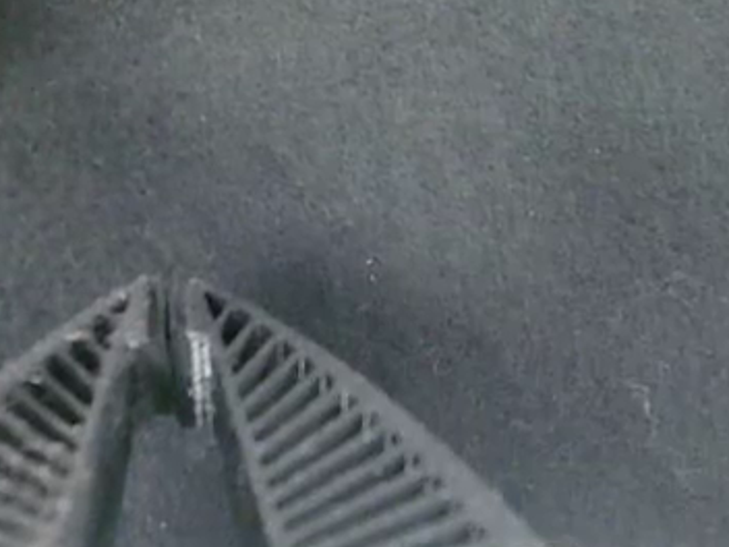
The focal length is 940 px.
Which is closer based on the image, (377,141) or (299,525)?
(299,525)

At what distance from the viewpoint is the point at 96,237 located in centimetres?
16.0

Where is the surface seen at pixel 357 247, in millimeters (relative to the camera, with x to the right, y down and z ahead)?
(-1, -5, 175)

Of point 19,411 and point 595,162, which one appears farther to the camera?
point 595,162

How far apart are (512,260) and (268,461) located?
3.62 inches

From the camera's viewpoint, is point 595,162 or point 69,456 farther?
point 595,162

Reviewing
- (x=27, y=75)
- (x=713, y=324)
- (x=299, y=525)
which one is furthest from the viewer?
(x=713, y=324)

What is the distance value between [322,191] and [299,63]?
2.6cm

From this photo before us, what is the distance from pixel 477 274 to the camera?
0.181m

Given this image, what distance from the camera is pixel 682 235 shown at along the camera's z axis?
19.6 cm

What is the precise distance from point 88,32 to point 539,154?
0.091 metres

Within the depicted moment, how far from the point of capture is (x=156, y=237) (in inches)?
6.44

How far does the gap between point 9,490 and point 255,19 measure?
11.3 cm

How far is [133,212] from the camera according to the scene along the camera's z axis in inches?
6.43

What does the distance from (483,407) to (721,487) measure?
4.7 centimetres

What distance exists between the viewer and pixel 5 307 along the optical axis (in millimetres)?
153

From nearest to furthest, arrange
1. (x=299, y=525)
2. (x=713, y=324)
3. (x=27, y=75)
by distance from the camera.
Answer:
(x=299, y=525) < (x=27, y=75) < (x=713, y=324)

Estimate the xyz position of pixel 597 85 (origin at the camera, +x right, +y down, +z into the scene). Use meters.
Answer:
(0.048, -0.039, 0.199)

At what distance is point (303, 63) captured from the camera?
18.0cm

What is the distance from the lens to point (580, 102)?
197mm

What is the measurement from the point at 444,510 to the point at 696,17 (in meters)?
0.153

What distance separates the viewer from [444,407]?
173 mm

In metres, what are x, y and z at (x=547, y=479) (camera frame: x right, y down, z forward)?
(0.032, 0.036, 0.176)
